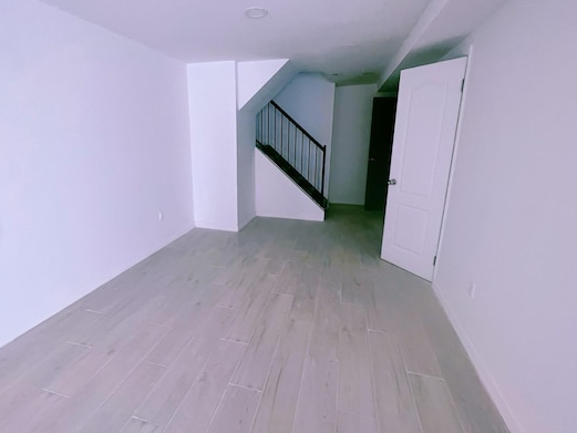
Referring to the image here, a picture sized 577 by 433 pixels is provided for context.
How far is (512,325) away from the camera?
1650mm

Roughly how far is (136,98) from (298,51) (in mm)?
1909

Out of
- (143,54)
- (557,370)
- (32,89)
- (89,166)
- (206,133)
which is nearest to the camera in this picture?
(557,370)

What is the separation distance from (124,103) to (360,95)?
4.53 m

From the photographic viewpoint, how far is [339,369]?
6.02 feet

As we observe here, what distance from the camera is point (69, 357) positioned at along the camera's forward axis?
68.8 inches

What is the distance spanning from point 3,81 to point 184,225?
2.62m

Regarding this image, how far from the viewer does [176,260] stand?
316cm

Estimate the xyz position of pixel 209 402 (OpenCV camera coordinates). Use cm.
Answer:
(-45, 103, 154)

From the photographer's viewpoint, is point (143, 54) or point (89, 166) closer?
point (89, 166)

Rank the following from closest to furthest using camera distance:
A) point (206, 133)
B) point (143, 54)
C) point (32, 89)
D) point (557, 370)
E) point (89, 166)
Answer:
point (557, 370) < point (32, 89) < point (89, 166) < point (143, 54) < point (206, 133)

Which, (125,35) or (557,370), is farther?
(125,35)

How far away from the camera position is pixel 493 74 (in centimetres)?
198

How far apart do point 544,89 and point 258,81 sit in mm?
2979

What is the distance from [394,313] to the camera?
244 centimetres

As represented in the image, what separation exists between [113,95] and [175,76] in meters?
1.16

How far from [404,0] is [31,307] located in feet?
11.6

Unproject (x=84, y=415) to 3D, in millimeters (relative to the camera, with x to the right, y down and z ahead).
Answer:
(-1088, 1049, 1404)

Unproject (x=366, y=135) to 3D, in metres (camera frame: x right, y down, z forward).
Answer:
(1.54, -1.69, 5.73)

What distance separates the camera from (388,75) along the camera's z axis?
403 cm

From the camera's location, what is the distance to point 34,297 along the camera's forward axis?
1945 millimetres

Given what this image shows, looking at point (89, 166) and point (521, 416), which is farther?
point (89, 166)

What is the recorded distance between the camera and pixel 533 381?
145 cm
